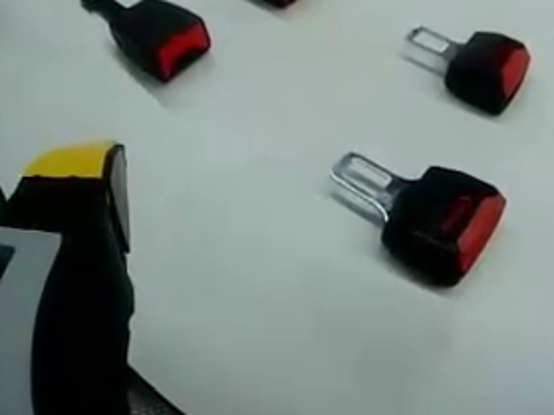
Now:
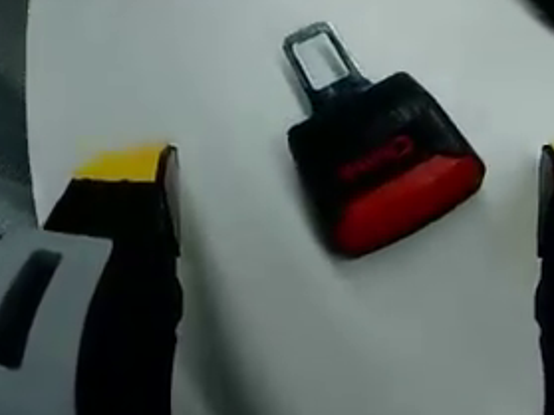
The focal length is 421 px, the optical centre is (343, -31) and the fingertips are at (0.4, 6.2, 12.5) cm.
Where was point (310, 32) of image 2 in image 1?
[347, 160]
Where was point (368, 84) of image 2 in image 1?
[412, 178]
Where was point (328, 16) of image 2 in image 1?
[350, 147]
